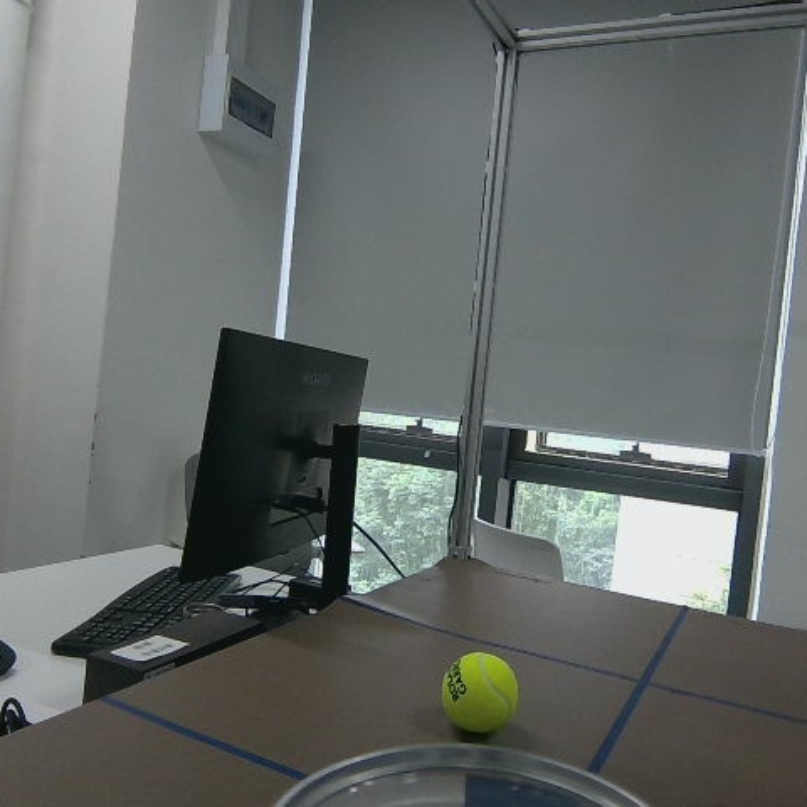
Set the gripper width for the ball seen at <478, 681>: how wide is it?
Answer: Somewhere near 65 mm.
Please tell me the depth of the dark monitor as seen from the camera.
Answer: About 1096 mm from the camera.
Let me know the depth of the keyboard.
Answer: Somewhere near 1235 mm.
what's the real distance the dark monitor seen at <269, 496> to the keyboard seen at <157, 601>
Answer: They're about 306 mm apart.
The ball seen at <478, 681> — depth?
Answer: I'd estimate 676 mm.
